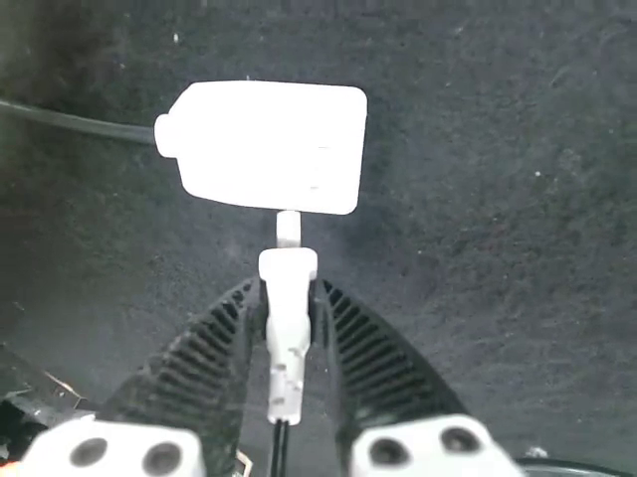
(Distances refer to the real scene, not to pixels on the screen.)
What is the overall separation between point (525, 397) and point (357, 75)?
149 mm

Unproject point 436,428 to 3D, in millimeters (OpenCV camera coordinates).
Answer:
(21, 34, 77)

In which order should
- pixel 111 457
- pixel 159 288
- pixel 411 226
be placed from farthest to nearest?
pixel 159 288 > pixel 411 226 > pixel 111 457

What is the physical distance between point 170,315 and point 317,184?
0.102 m

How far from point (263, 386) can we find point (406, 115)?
142mm

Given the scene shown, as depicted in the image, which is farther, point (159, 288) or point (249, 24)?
point (159, 288)

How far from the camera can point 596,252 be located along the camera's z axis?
0.450 feet

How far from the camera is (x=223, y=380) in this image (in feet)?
0.298

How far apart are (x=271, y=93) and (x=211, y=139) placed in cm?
1.9

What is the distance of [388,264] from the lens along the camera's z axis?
15.2 centimetres

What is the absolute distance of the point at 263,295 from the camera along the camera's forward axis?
123 millimetres

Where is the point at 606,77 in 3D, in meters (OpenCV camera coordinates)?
(0.069, -0.036, 0.106)

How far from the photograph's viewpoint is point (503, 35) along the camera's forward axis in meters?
0.103

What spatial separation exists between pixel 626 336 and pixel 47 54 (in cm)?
20.3

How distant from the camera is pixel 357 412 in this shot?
84 millimetres

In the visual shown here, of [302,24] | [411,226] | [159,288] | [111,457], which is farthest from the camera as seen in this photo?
[159,288]

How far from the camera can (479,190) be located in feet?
0.424

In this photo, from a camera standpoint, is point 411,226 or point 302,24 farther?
point 411,226

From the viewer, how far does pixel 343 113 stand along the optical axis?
108 millimetres

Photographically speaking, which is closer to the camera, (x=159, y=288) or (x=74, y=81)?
(x=74, y=81)

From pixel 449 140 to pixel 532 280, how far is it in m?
0.060

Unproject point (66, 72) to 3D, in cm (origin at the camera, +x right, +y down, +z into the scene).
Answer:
(-6.8, -4.4, 12.6)

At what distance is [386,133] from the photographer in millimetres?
123
